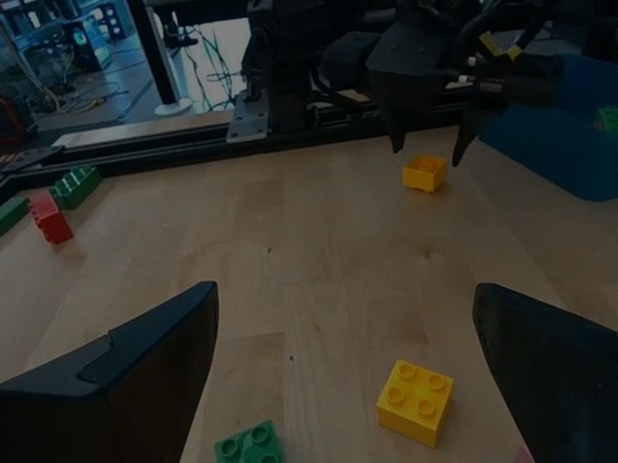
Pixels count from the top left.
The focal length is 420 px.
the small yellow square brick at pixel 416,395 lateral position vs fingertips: 4.6 centimeters to the right
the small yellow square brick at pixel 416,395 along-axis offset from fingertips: 7.9 centimeters
